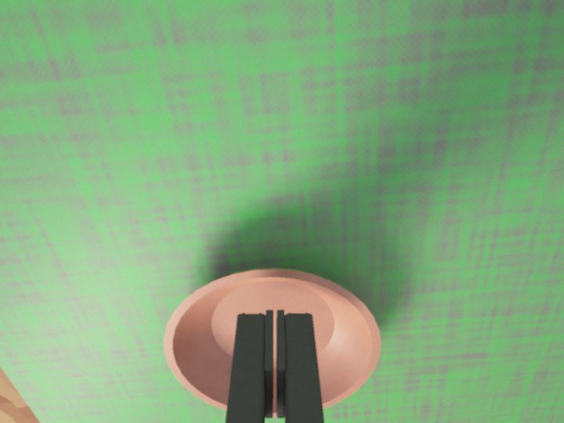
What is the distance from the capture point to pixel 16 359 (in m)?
0.164

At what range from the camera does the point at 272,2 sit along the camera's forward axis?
0.321 ft

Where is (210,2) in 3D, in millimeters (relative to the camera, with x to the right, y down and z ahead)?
(-18, -52, 98)

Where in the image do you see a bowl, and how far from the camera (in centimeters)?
[215, 323], 14.9 centimeters

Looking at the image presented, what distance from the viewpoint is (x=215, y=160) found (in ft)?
0.392

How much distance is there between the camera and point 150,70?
106 millimetres

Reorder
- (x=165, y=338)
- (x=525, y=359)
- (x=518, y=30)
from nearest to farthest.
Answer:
(x=518, y=30) < (x=165, y=338) < (x=525, y=359)

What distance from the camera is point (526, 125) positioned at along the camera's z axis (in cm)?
11.5

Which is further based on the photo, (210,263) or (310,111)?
(210,263)

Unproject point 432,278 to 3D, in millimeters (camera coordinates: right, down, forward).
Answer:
(55, 24, 144)

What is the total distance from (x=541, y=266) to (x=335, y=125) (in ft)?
0.307

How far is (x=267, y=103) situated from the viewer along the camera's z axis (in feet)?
0.363

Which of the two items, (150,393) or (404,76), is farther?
(150,393)

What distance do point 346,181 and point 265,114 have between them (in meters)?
0.033

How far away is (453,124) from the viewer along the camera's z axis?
0.114 m

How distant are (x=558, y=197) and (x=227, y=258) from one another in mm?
111

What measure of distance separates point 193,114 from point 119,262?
61mm

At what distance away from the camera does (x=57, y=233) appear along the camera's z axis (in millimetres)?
132
